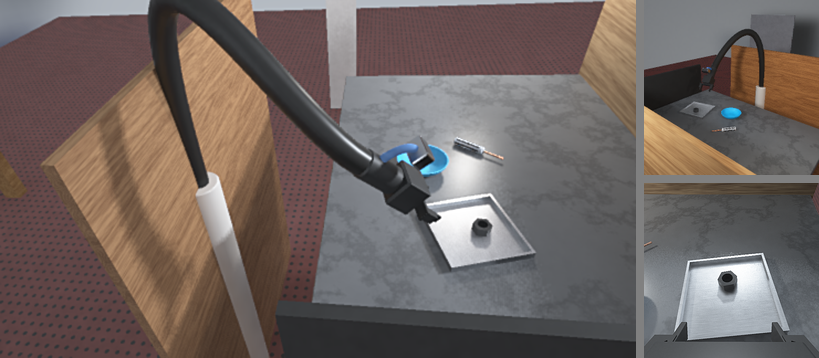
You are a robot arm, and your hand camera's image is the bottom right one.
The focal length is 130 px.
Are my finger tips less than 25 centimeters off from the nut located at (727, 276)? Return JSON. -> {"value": true}
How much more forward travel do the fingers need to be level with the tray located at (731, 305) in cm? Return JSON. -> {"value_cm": 11.4}
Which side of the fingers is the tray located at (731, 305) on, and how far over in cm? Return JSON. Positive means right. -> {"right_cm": 0.2}
